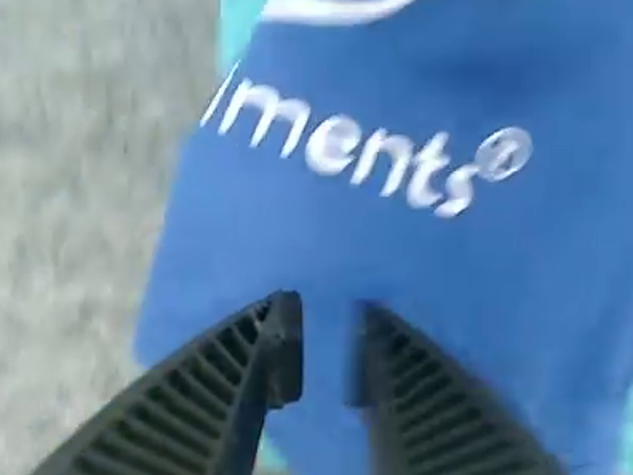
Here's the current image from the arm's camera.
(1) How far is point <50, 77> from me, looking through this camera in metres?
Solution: The estimated depth of point <50, 77> from the camera is 0.270 metres.
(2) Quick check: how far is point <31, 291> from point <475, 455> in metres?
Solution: Taking depth into account, point <31, 291> and point <475, 455> are 0.224 metres apart.
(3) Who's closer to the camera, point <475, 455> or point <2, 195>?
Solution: Of point <475, 455> and point <2, 195>, nearest the camera position is point <475, 455>.
